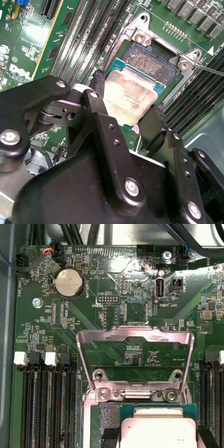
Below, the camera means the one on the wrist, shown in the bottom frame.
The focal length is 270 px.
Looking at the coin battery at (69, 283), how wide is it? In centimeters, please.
2.0 centimeters.
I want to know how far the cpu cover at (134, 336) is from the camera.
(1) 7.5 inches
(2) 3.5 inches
1
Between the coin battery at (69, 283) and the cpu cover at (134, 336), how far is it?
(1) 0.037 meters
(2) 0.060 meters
2
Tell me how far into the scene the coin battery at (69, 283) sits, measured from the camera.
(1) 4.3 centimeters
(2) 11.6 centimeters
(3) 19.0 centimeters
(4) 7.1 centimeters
3
